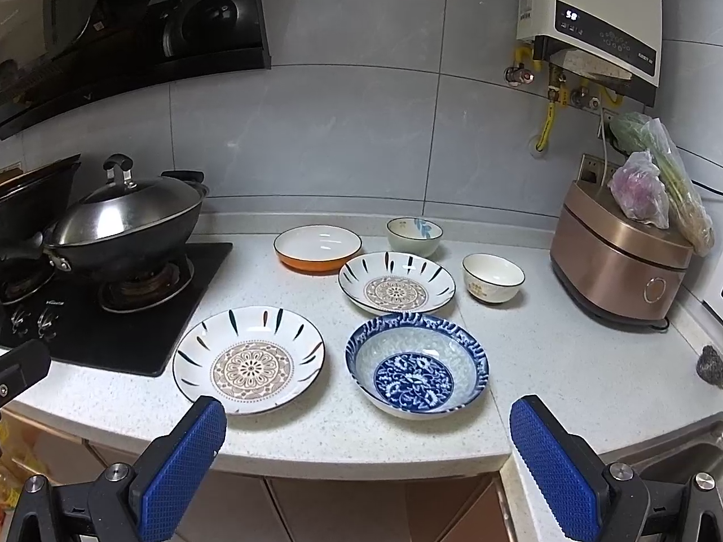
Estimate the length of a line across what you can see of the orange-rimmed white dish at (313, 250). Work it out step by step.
Physical size ≈ 18.1 cm
Opposite edges: (274, 249), (360, 249)
Size in pixels = 360 - 274 = 86 px
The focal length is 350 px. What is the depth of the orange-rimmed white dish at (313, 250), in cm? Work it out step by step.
Distance = focal length * physical size / size in pixels = 350 * 18.1 / 86 = 73.7 cm
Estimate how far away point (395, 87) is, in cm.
67.8
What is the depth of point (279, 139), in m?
0.728
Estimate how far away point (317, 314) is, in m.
0.558
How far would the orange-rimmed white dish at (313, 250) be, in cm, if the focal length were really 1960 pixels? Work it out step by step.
Distance = focal length * physical size / size in pixels = 1960 * 18.1 / 86 = 412.5 cm
